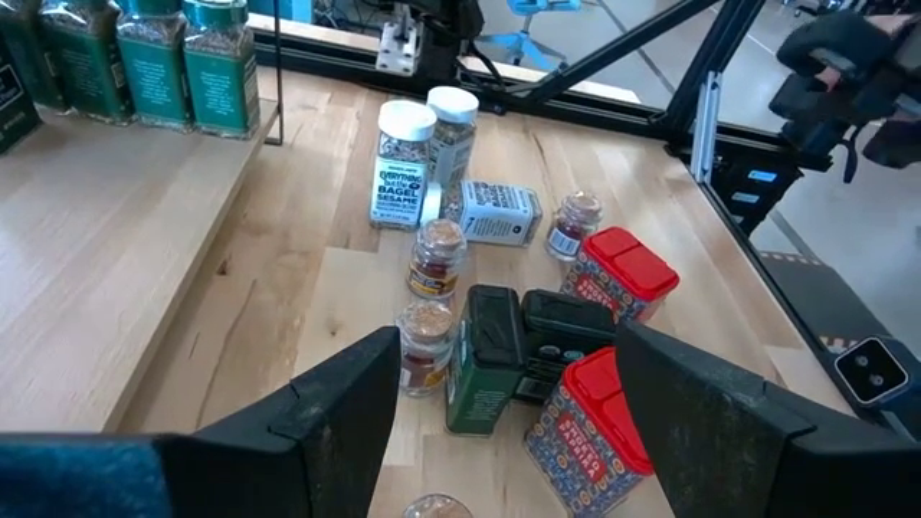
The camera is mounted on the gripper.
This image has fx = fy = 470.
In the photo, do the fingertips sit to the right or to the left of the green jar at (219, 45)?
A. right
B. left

A

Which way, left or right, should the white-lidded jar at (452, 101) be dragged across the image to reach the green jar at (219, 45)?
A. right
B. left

B

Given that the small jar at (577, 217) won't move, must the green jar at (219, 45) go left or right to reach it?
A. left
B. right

B

